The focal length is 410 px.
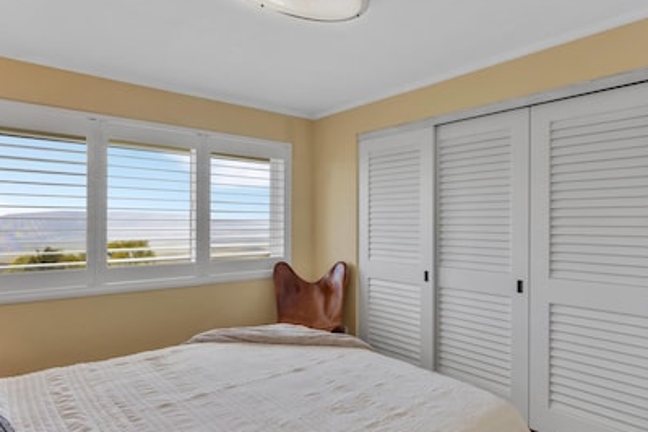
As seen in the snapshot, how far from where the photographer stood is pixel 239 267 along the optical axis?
3576mm

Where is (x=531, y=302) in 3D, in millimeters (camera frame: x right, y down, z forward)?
(1288, 539, 2574)

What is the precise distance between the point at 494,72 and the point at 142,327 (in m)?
3.02

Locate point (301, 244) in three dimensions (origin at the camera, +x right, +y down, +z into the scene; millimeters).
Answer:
(-219, 274, 3979)

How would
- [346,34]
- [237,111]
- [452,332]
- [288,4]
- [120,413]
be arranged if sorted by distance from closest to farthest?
[120,413] → [288,4] → [346,34] → [452,332] → [237,111]

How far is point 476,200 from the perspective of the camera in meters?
2.86

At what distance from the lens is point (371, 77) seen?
3039 millimetres

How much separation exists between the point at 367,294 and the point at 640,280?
191 centimetres

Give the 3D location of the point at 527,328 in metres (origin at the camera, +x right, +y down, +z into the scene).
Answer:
(1.27, 0.71, 2.60)

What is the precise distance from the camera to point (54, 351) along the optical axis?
8.73 feet

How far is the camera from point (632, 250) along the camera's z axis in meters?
2.20

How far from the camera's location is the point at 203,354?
83.4 inches

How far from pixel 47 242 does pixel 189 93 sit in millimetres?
1483

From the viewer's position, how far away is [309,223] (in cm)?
406

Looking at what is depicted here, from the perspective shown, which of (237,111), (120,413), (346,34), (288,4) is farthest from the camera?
(237,111)

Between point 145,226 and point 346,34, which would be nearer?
point 346,34

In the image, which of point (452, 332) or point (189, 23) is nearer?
point (189, 23)

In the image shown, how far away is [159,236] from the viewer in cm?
314

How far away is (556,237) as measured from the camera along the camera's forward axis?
248 centimetres

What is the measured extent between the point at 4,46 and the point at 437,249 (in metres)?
3.08

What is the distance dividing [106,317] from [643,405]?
3.26 meters

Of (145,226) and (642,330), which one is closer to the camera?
(642,330)

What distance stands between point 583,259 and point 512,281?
44 centimetres
